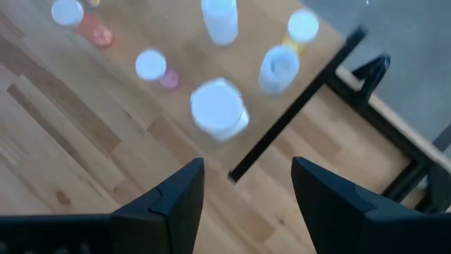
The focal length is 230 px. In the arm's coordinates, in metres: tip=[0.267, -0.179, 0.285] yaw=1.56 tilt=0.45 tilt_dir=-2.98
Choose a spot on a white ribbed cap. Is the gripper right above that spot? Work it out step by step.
White ribbed cap: pixel (303, 22)
Spot straight below the gripper: (250, 156)
Error right in the picture ≈ 0.046 m
Error up in the picture ≈ 0.118 m
Picture right, in the arm's axes = (cos(yaw), sin(yaw)) = (cos(1.56), sin(1.56)) = (0.011, 1.000)
Picture up, in the arm's axes = (-sin(yaw), cos(yaw)) = (-1.000, 0.011)
Move = error right × picture right + error up × picture up = 0.046 × (0.011, 1.000) + 0.118 × (-1.000, 0.011) = (-0.117, 0.047) m
Target = tip + move = (0.267, -0.179) + (-0.117, 0.047) = (0.150, -0.132) m
Distance to move = √((-0.117)² + 0.047²) = 0.126 m
Lined up (within 0.02 m)? 0.126 ≥ 0.02, so no
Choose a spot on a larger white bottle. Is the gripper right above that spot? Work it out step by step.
Larger white bottle: pixel (220, 10)
Spot straight below the gripper: (250, 156)
Error right in the picture ≈ -0.026 m
Error up in the picture ≈ 0.130 m
Picture right, in the arm's axes = (cos(yaw), sin(yaw)) = (cos(1.56), sin(1.56)) = (0.011, 1.000)
Picture up, in the arm's axes = (-sin(yaw), cos(yaw)) = (-1.000, 0.011)
Move = error right × picture right + error up × picture up = -0.026 × (0.011, 1.000) + 0.130 × (-1.000, 0.011) = (-0.130, -0.025) m
Target = tip + move = (0.267, -0.179) + (-0.130, -0.025) = (0.137, -0.204) m
Distance to move = √((-0.130)² + (-0.025)²) = 0.132 m
Lined up (within 0.02 m)? 0.132 ≥ 0.02, so no
